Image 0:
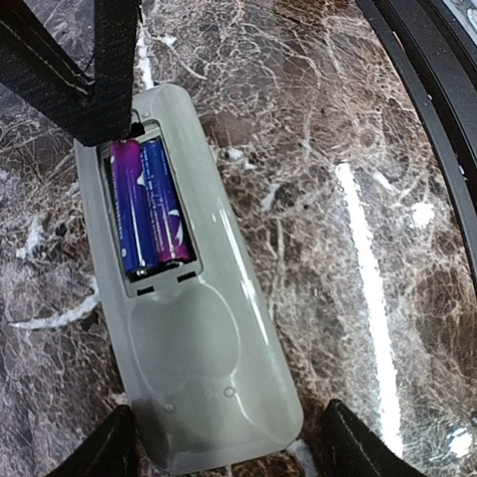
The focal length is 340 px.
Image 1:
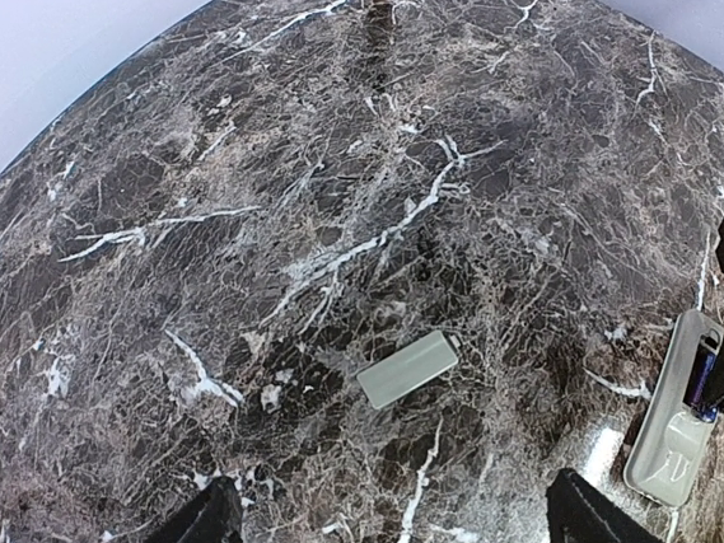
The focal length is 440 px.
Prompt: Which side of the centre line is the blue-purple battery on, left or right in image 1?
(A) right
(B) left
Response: (A)

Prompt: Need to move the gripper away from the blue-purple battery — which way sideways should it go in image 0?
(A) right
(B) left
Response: (A)

